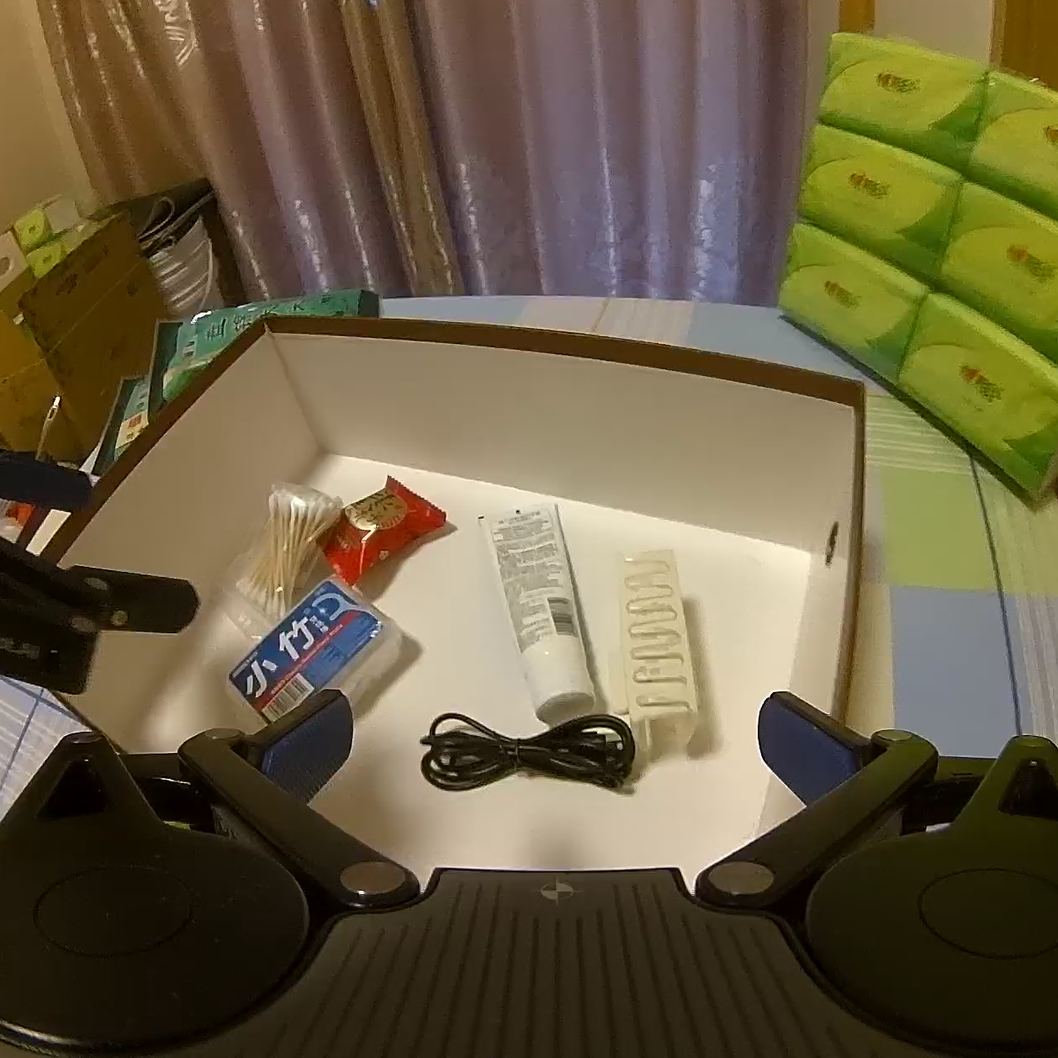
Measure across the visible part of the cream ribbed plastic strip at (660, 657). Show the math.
Physical size ≈ 2.9 cm
Edges: (622, 659), (692, 656)
Size in the image = √((692 − 622)² + (659 − 656)²) = 70 px
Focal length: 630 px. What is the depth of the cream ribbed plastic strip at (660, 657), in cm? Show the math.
Depth = focal length × physical size / size in the image = 630 × 2.9 / 70 = 26.1 cm
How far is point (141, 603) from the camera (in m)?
0.17
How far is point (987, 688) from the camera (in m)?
0.27
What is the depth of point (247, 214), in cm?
128.7
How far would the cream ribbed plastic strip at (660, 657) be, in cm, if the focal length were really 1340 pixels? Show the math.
Depth = focal length × physical size / size in the image = 1340 × 2.9 / 70 = 55.5 cm
